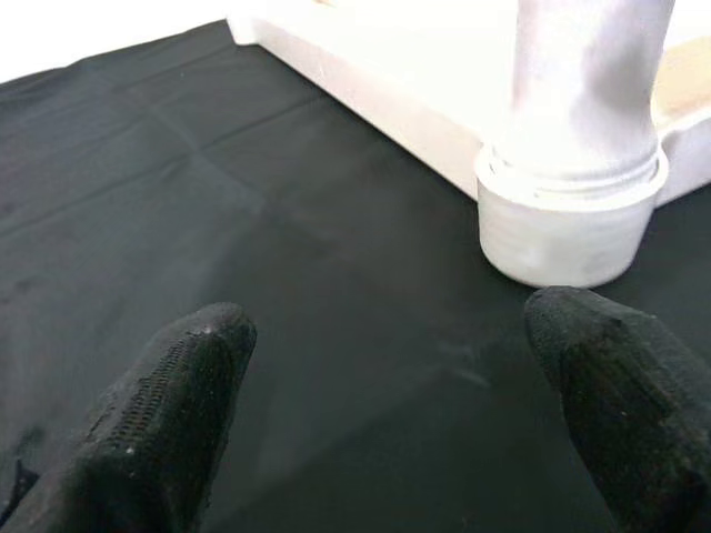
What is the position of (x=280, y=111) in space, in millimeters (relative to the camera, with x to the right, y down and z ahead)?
(-56, -110, 322)

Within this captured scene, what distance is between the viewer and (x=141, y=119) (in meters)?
0.36

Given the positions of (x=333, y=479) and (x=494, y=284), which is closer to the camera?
(x=333, y=479)

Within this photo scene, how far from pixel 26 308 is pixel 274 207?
12.2 cm

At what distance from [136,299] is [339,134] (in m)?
0.15

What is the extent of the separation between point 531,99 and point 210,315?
10.5 cm

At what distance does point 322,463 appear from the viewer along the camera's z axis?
127 mm

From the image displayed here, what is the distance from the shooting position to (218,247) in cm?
21.4

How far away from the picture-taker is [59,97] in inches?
17.55

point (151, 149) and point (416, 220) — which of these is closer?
point (416, 220)

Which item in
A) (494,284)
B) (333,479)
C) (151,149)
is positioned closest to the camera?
(333,479)

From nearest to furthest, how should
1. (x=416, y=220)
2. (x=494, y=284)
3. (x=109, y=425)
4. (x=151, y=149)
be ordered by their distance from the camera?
(x=109, y=425)
(x=494, y=284)
(x=416, y=220)
(x=151, y=149)

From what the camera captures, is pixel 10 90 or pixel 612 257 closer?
pixel 612 257

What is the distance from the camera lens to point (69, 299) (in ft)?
0.67

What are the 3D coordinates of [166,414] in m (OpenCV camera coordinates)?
(-0.027, 0.021, 0.064)

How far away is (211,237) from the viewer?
0.726 feet

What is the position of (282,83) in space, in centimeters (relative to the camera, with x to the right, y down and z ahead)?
(-6.2, -14.7, 36.4)

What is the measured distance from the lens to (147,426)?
0.06m

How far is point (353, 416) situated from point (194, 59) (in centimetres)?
45.2

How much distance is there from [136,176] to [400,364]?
227 mm

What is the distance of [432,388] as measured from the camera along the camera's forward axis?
0.14 meters

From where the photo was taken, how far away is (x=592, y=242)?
138 mm

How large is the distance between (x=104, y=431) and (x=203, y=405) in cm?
1.5
